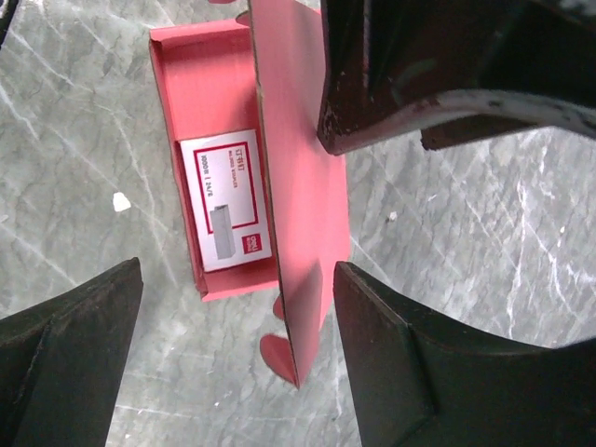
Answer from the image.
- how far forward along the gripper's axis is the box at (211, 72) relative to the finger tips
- approx. 102 mm
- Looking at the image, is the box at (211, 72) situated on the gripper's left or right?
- left
